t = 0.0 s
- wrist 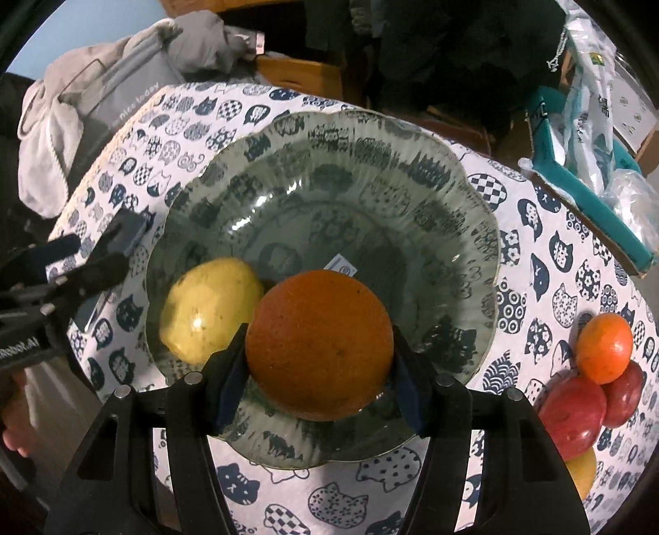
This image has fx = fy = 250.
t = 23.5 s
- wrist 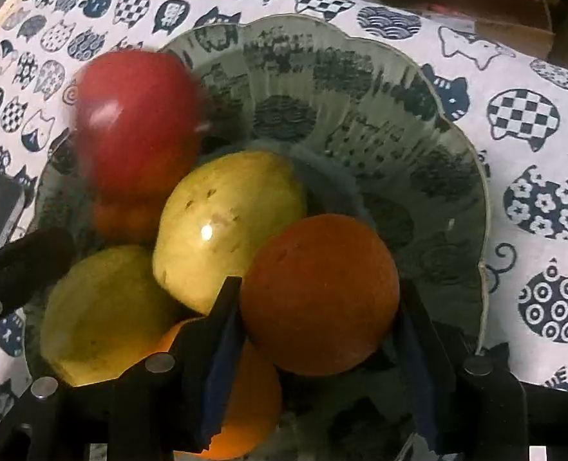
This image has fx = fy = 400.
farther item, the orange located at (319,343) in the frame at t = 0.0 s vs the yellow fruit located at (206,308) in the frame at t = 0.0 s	the yellow fruit
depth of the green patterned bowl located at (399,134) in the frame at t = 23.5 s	19.1cm
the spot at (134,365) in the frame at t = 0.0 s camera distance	18.2cm
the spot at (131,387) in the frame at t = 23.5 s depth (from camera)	7.4cm
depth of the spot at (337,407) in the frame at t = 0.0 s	8.4cm
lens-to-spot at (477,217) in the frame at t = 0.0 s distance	16.8cm
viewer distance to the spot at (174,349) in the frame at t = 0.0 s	13.4cm
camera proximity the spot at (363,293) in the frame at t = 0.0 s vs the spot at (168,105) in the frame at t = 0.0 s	the spot at (363,293) in the frame at t = 0.0 s
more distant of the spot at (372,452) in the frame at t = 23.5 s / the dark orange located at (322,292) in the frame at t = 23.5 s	the spot at (372,452) in the frame at t = 23.5 s
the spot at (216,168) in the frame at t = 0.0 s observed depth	22.0cm
